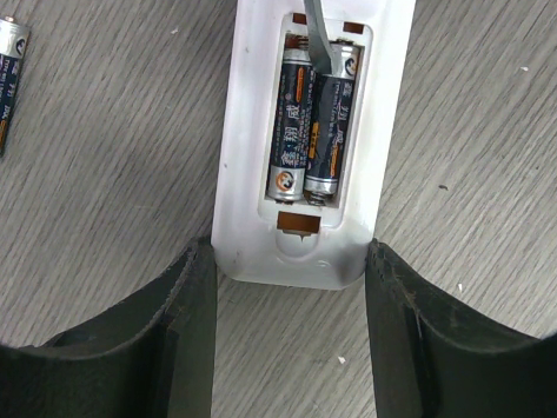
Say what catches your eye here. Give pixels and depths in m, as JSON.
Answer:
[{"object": "remote control", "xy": [251, 145], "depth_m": 0.130}]

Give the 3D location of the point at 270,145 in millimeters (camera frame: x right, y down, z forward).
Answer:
(-2, -18, 130)

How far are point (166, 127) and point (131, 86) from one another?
0.02m

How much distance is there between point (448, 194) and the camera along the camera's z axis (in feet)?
0.50

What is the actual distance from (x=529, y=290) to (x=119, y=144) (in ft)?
0.49

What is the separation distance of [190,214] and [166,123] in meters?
0.03

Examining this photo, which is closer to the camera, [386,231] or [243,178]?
[243,178]

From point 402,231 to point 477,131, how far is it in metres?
0.04

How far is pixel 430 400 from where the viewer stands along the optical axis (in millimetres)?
72

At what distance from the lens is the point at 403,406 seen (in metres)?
0.09

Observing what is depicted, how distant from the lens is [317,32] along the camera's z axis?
115mm

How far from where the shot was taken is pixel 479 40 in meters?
0.14

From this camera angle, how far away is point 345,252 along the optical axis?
5.45 inches

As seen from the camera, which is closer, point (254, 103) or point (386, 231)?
point (254, 103)

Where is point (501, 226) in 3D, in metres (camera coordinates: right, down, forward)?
(0.077, 0.006, 0.155)

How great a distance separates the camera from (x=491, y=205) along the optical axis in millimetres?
153

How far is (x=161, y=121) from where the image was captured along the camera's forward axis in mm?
144
